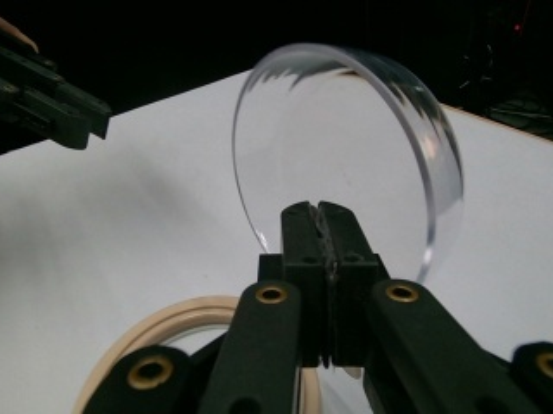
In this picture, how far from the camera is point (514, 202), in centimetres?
~30.6 cm
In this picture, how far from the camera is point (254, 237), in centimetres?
~30.6 cm
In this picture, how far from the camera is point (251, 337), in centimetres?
~6.0 cm
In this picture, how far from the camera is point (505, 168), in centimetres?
~34.3 cm
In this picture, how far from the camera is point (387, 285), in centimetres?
~7.2 cm
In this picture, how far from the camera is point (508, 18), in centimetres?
~155.5 cm
